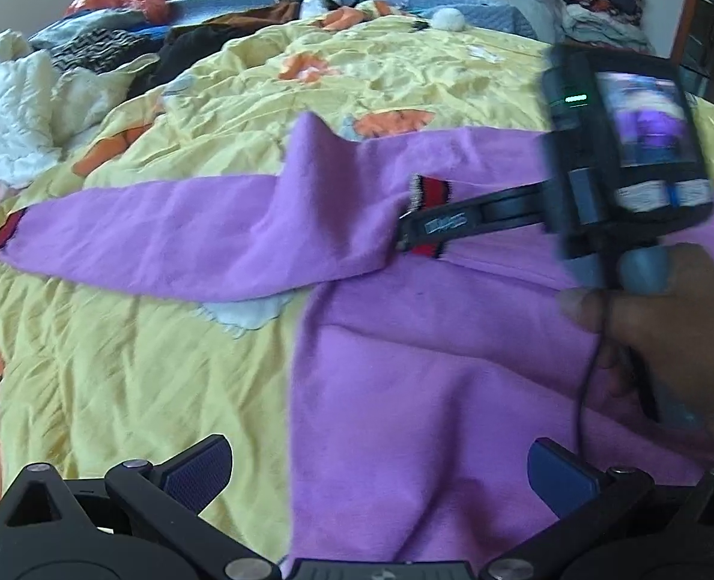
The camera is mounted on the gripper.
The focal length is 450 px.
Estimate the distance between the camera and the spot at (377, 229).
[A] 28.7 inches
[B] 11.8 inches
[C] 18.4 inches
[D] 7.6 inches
[B] 11.8 inches

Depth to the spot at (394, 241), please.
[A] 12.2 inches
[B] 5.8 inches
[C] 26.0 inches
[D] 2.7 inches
[A] 12.2 inches

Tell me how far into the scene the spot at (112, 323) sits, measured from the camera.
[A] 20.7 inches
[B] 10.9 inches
[B] 10.9 inches

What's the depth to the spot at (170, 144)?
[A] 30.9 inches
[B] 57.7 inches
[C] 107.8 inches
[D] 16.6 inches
[D] 16.6 inches

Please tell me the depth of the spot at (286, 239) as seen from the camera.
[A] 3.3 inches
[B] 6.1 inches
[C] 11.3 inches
[C] 11.3 inches

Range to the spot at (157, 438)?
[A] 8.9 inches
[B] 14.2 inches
[A] 8.9 inches

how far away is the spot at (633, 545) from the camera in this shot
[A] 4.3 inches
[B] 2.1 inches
[B] 2.1 inches

